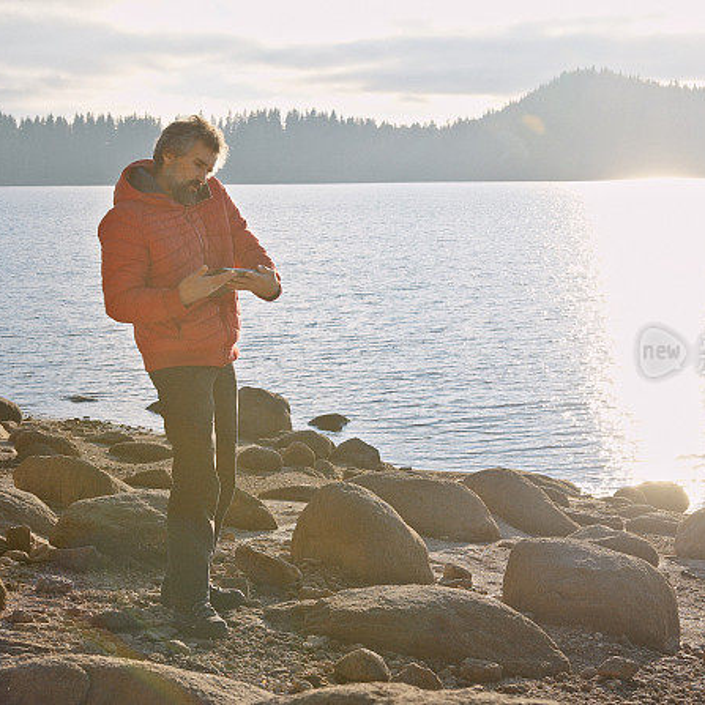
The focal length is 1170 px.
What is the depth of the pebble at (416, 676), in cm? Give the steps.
Endpoints: (396, 673), (443, 686)
Physical size: about 26.0 cm
Size in the image = sqrt((443 - 396)^2 + (686 - 673)^2) = 49 px
Distance = focal length * physical size / size in the image = 1170 * 26.0 / 49 = 620.8 cm
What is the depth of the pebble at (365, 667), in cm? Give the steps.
Endpoints: (332, 674), (391, 672)
Physical size: about 30.9 cm
Size in the image = sqrt((391 - 332)^2 + (674 - 672)^2) = 59 px
Distance = focal length * physical size / size in the image = 1170 * 30.9 / 59 = 612.8 cm
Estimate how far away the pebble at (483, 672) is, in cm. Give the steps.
Endpoints: (458, 668), (503, 674)
Physical size: about 25.5 cm
Size in the image = sqrt((503 - 458)^2 + (674 - 668)^2) = 45 px
Distance = focal length * physical size / size in the image = 1170 * 25.5 / 45 = 663.0 cm
